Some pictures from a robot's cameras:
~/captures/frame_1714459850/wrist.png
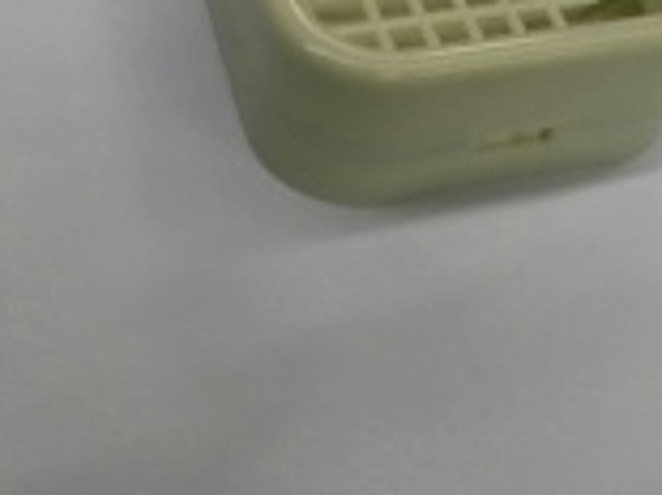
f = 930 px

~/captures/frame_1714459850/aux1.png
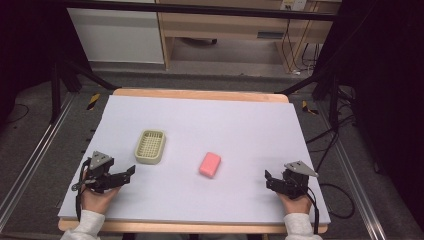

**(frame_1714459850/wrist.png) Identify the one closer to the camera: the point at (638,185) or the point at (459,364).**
The point at (459,364)

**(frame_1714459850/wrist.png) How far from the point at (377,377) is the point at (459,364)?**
14 mm

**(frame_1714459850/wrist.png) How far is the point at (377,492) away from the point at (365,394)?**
15 mm

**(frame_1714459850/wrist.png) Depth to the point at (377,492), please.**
144 mm

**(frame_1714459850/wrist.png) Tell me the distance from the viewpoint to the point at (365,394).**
152 mm

